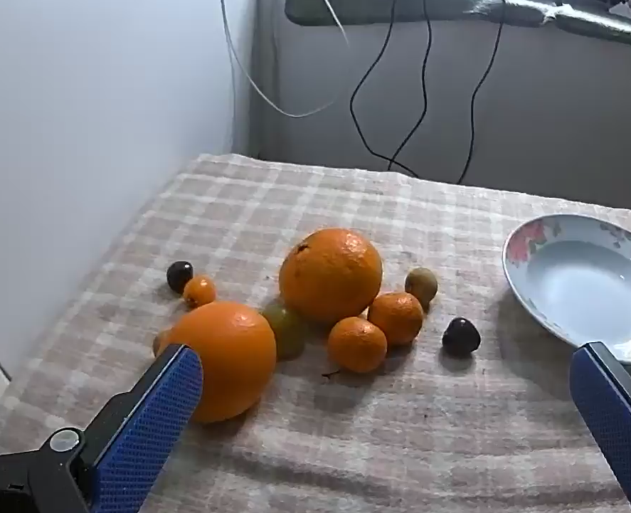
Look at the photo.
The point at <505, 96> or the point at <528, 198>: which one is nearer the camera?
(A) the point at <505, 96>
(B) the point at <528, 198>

B

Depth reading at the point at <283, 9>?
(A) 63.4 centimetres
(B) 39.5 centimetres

A

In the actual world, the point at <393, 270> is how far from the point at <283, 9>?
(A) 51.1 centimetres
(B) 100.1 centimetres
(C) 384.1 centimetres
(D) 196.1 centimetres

A

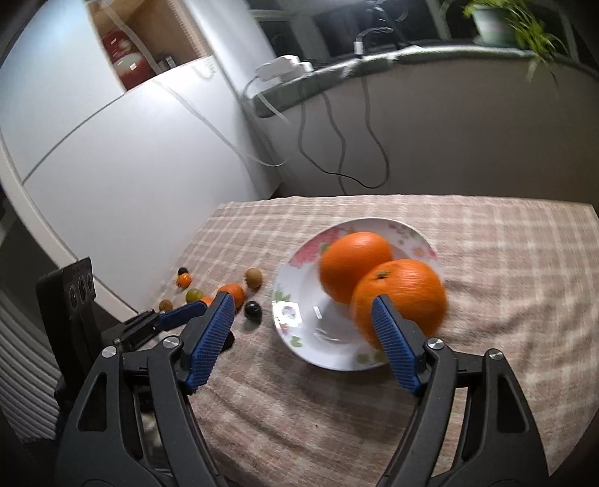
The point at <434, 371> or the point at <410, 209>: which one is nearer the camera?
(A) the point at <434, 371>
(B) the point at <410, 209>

A

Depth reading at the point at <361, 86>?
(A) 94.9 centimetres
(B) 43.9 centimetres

B

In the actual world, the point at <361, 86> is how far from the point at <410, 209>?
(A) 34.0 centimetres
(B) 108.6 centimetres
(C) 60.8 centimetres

A

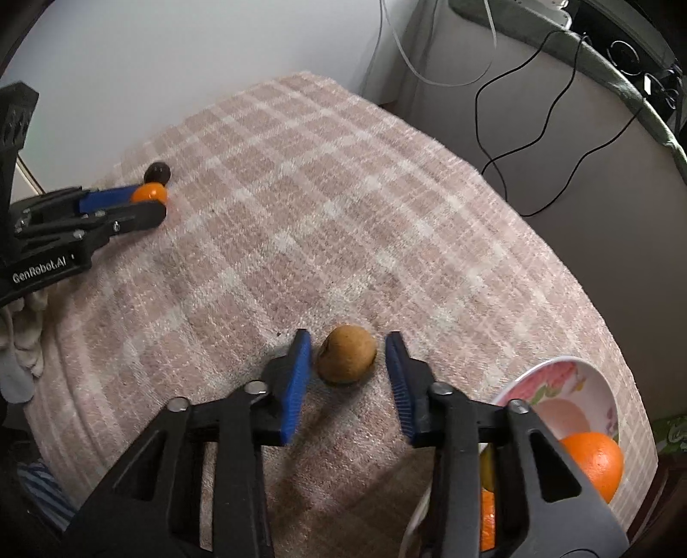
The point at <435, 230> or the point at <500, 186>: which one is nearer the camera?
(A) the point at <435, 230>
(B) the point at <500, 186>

A

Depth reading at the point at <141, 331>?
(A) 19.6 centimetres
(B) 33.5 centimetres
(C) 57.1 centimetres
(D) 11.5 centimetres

D

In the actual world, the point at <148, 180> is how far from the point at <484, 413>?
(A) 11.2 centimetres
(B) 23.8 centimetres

B

